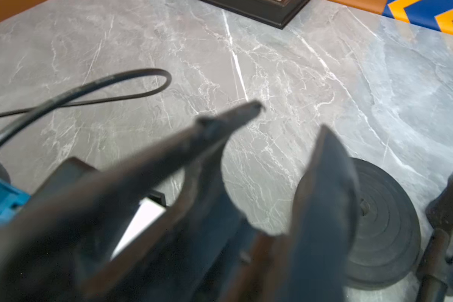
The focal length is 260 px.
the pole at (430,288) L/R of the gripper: right
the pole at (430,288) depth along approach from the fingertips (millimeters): 56
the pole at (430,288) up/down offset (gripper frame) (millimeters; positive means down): 96
